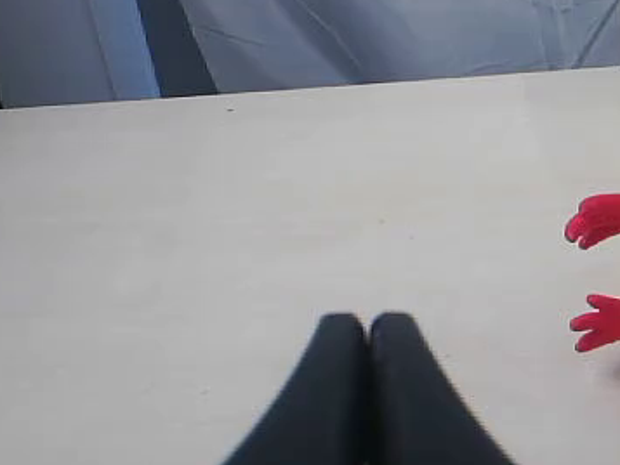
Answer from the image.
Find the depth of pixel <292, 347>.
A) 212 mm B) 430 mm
B

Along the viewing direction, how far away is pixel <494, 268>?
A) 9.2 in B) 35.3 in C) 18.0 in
C

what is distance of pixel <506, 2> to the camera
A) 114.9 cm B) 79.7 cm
B

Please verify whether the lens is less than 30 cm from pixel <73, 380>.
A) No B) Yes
A

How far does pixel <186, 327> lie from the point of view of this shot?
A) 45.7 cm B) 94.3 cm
A

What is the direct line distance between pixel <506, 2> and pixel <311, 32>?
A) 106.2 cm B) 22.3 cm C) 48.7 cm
B

